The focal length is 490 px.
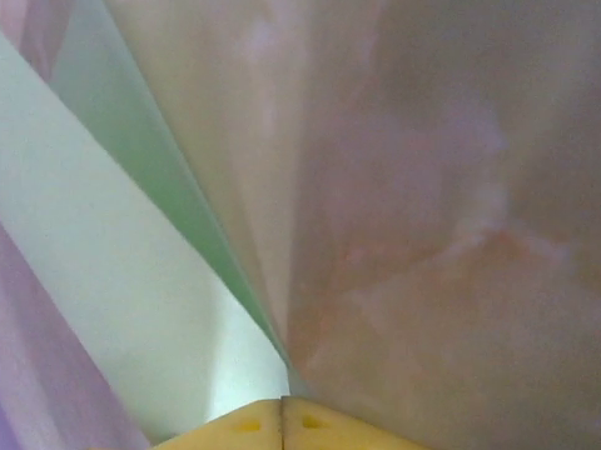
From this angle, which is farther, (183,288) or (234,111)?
(183,288)

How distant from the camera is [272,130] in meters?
0.071

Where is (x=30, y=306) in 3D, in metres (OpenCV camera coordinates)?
(-0.134, 0.041, 0.233)

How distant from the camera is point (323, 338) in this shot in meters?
0.079

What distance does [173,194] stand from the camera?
96mm

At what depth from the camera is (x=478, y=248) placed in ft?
0.179

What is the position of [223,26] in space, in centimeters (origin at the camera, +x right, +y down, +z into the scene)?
(-1.1, -2.9, 7.0)

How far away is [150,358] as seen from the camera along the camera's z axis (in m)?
0.136

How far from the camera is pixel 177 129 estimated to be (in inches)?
3.45

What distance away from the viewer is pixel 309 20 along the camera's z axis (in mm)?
60

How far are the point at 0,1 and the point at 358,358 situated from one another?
13.0 cm

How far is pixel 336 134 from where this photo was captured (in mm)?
63

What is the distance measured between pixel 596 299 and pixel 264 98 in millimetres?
47

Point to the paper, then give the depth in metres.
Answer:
(82, 241), 0.144 metres

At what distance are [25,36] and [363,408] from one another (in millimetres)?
121

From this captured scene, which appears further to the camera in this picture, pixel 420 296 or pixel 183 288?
pixel 183 288

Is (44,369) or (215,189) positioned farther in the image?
(44,369)

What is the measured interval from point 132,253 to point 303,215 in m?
0.065
